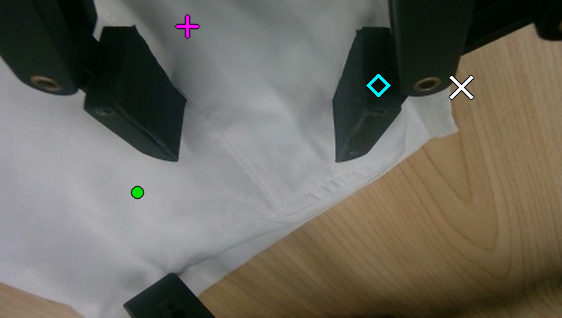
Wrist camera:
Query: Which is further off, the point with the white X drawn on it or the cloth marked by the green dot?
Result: The cloth marked by the green dot.
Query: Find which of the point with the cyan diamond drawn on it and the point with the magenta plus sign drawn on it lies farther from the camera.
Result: The point with the magenta plus sign drawn on it.
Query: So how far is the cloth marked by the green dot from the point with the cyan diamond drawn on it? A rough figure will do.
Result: 11 cm.
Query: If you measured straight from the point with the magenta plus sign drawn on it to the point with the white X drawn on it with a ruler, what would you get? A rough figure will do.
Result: 10 cm.
